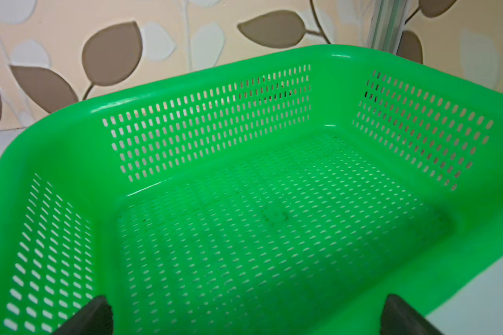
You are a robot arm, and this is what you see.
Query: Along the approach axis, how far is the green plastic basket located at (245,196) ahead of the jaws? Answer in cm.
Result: 17.4 centimetres
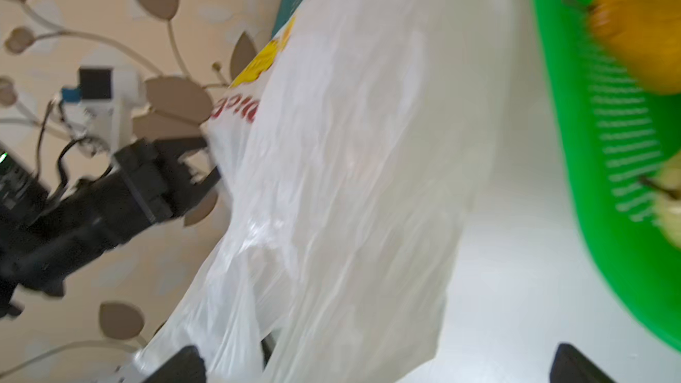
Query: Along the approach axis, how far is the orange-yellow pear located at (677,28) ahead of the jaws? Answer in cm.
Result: 14.9 centimetres
